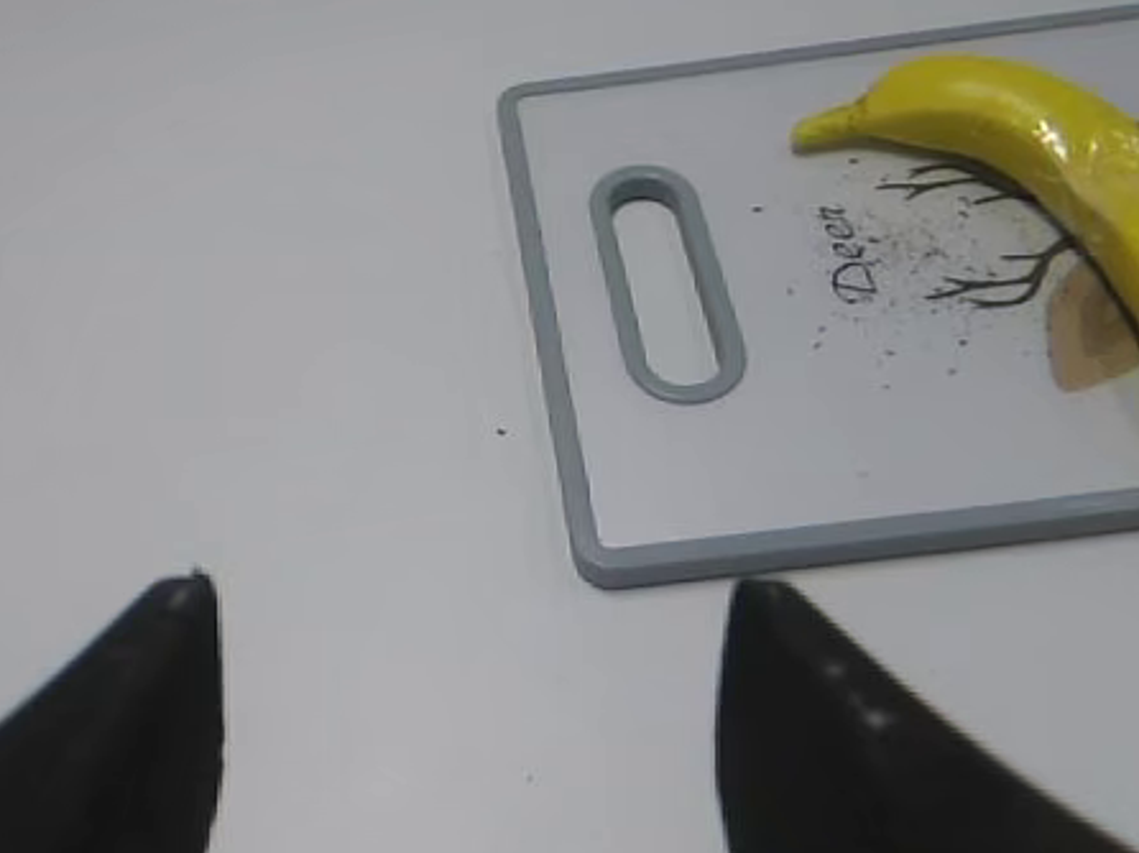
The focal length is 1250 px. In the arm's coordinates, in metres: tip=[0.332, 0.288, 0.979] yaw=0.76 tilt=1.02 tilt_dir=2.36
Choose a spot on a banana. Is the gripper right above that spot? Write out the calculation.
Banana: pixel (1078, 213)
Spot straight below the gripper: below the picture
Offset right in the picture ≈ 0.198 m
Offset up in the picture ≈ 0.244 m
Picture right, in the arm's axes = (cos(yaw), sin(yaw)) = (cos(0.76), sin(0.76)) = (0.725, 0.689)
Picture up, in the arm's axes = (-sin(yaw), cos(yaw)) = (-0.689, 0.725)
Move = offset right × picture right + offset up × picture up = 0.198 × (0.725, 0.689) + 0.244 × (-0.689, 0.725) = (-0.025, 0.313) m
Goal = tip + move = (0.332, 0.288) + (-0.025, 0.313) = (0.307, 0.601) m
Length of the move = √((-0.025)² + 0.313²) = 0.314 m
Lined up (within 0.02 m)? 0.314 ≥ 0.02, so no
